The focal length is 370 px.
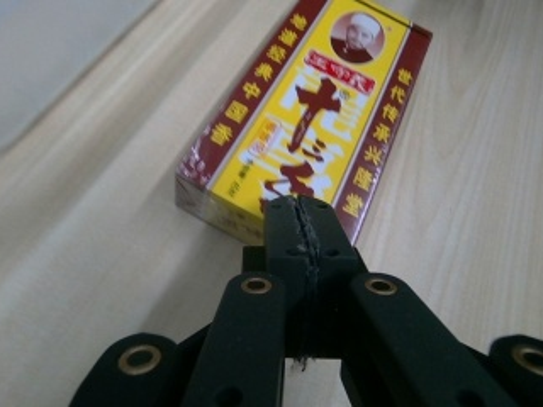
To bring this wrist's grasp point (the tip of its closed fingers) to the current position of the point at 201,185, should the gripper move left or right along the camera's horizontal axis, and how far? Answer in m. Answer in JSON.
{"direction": "left", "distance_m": 0.028}

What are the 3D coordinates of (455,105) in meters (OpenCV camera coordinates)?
(0.092, -0.049, 0.186)

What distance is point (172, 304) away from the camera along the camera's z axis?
116mm

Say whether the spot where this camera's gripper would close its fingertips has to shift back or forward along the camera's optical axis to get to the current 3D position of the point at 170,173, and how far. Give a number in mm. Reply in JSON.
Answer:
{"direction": "forward", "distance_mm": 21}

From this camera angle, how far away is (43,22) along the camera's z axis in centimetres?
14.8

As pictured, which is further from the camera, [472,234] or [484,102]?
[484,102]

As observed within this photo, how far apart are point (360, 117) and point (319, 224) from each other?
62 millimetres

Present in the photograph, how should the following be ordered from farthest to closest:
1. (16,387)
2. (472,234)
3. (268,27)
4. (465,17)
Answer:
(465,17) > (268,27) > (472,234) > (16,387)

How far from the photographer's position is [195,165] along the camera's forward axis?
0.112 meters

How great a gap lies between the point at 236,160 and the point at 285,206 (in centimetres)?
2.8

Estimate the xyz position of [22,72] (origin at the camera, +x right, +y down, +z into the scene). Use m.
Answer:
(-0.095, -0.050, 0.137)

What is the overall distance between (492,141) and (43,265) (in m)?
0.198

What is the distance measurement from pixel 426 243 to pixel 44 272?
13.7cm

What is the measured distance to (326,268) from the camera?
7.7cm

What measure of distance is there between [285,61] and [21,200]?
10.3 centimetres

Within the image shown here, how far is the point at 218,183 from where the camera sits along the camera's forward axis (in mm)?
111

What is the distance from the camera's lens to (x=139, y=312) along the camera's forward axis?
0.113 m

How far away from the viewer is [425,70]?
0.630 ft

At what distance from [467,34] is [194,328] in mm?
218

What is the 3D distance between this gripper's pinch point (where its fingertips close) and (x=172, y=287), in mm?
44

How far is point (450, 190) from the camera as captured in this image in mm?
163

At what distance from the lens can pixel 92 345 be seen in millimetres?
107

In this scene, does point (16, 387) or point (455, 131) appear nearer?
point (16, 387)

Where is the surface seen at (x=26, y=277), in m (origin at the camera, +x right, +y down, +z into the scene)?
(-0.075, 0.022, 0.110)

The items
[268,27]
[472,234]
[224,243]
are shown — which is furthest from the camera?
[268,27]

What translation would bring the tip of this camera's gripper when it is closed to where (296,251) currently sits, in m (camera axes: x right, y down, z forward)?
(-0.002, 0.003, -0.035)
